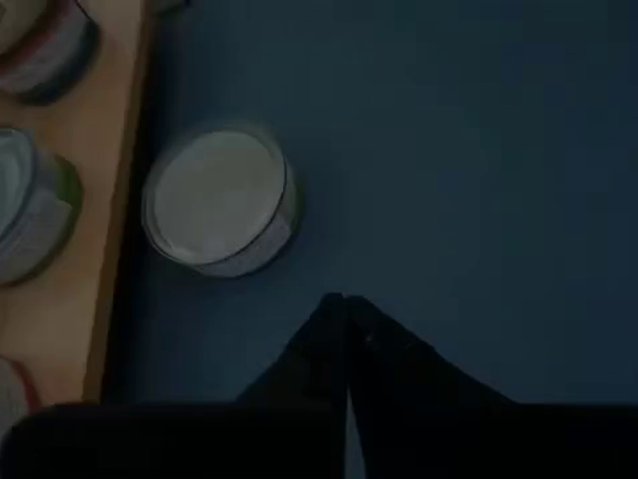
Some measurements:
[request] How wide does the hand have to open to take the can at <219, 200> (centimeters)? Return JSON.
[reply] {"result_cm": 8.1}
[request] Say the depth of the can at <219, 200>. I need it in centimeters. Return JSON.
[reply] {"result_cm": 21.5}
